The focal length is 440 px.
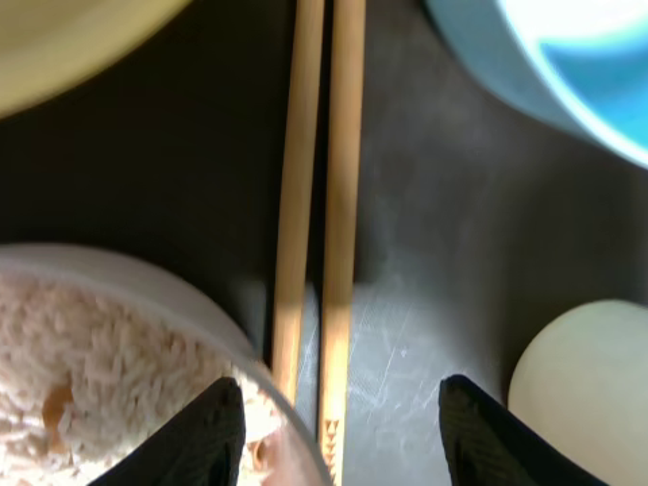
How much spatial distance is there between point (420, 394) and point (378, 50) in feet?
0.320

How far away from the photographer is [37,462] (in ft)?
0.328

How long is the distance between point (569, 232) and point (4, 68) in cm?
14.1

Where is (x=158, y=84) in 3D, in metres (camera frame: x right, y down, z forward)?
(-0.036, -0.035, 0.097)

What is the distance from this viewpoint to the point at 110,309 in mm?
97

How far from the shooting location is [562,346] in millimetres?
121

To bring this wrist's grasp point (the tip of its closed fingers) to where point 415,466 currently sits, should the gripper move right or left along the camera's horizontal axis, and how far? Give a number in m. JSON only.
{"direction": "right", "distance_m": 0.027}

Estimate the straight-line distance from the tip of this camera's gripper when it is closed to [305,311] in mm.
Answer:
27

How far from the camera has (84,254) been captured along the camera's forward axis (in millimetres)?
96

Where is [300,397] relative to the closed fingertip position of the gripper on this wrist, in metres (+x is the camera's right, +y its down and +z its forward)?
(-0.008, 0.009, 0.026)

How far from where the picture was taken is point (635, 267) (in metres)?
0.135

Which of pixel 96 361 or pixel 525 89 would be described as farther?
pixel 96 361

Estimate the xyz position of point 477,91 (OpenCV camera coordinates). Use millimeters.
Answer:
(39, -39, 111)

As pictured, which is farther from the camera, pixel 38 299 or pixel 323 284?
pixel 323 284

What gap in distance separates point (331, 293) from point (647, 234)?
10.2 cm

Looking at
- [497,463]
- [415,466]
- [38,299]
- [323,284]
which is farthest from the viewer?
[415,466]

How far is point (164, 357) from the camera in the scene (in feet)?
0.329

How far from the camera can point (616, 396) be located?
0.322 feet

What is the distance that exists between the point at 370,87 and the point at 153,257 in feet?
0.218

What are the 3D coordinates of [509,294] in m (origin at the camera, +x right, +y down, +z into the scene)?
(0.055, 0.015, 0.129)

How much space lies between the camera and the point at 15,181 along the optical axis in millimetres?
97

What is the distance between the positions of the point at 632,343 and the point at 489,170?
5.6 cm

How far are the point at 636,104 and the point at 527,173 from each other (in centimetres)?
3.0

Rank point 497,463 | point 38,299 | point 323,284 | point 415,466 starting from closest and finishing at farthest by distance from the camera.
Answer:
point 497,463, point 38,299, point 323,284, point 415,466

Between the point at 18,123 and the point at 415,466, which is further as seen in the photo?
the point at 415,466

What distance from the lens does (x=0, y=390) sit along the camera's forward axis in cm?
9.6

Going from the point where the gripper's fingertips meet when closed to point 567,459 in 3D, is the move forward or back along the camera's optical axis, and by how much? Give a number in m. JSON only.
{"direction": "back", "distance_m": 0.038}
